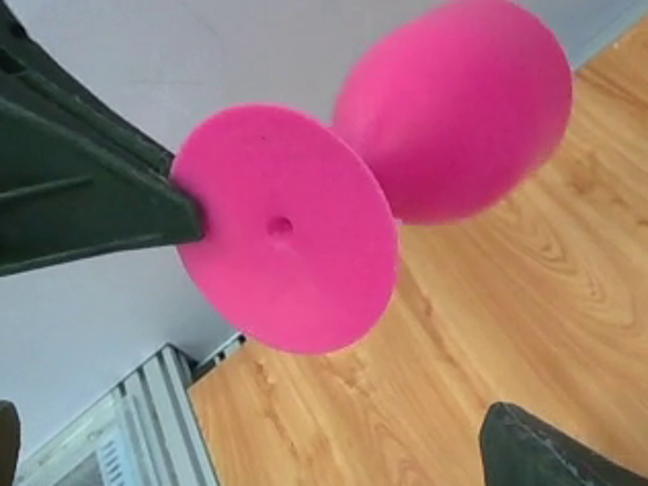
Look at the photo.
the surface at x=380, y=339 depth	73.2 centimeters
the surface at x=152, y=31 to the surface at x=271, y=450 dist	38.3 centimeters
point-to-point distance the surface at x=441, y=400–the surface at x=575, y=275	14.8 centimeters
true distance the surface at x=380, y=339 to the surface at x=72, y=226	51.6 centimeters
measured depth of the surface at x=72, y=226	24.1 centimeters
sensor-to-surface at x=575, y=275 distance	65.8 centimeters
camera-nearest of the surface at x=271, y=450 and the surface at x=435, y=87	the surface at x=435, y=87
